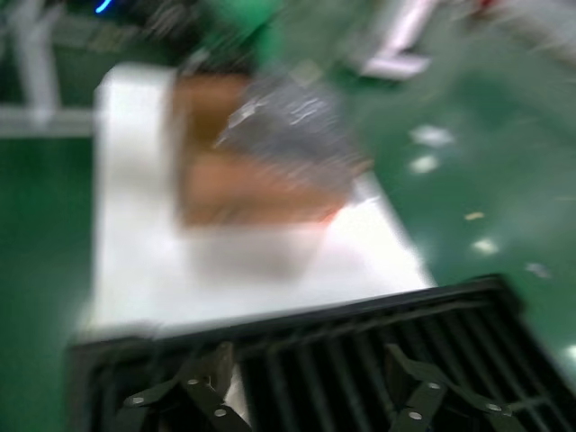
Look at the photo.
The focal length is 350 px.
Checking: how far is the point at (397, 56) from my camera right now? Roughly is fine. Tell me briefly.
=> I'd estimate 309cm.
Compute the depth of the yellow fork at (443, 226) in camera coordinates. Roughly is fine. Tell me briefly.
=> I can't tell, because I don't see any yellow fork.
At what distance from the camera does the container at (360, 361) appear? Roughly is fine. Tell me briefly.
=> 43cm or so.
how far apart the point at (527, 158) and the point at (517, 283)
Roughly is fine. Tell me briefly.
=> Around 172cm, point to point.
